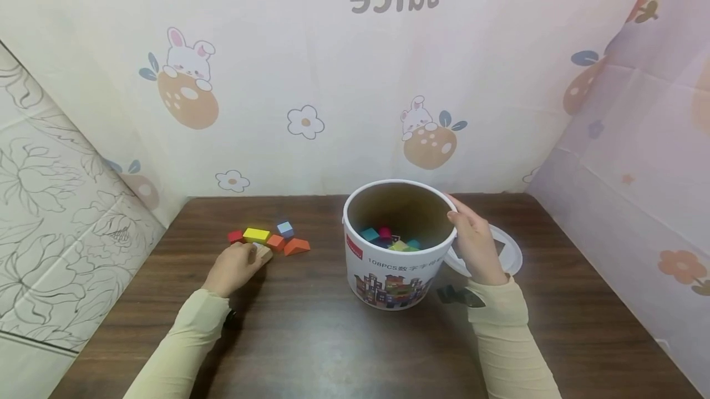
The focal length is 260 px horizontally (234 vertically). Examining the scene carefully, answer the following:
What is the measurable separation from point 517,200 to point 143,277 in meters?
0.964

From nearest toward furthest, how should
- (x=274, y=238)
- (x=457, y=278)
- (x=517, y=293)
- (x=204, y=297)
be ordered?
(x=517, y=293)
(x=204, y=297)
(x=457, y=278)
(x=274, y=238)

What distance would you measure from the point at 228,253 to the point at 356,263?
0.239 meters

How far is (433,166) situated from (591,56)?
0.350m

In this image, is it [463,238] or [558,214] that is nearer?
[463,238]

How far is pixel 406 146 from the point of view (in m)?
0.651

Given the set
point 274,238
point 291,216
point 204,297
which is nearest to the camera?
point 204,297

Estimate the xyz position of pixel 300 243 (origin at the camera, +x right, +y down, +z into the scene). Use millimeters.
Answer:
(-106, 112, 601)

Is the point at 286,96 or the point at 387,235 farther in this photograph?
the point at 286,96

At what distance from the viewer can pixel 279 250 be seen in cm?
59.3

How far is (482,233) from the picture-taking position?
36.3 cm

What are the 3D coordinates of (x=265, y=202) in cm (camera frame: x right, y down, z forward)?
(-22.7, 0.6, 73.3)

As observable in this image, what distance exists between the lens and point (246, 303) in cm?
51.3

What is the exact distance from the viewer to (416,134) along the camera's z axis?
0.631 m

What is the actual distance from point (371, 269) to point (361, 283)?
0.226 feet

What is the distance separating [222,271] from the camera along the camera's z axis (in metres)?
0.444

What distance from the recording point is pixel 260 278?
1.813ft

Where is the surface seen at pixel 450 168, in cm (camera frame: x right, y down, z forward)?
(27.5, -9.2, 68.2)

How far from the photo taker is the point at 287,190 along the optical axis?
75.6cm

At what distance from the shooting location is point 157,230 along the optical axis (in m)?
0.655

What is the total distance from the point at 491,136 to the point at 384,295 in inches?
18.72

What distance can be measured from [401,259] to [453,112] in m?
0.415
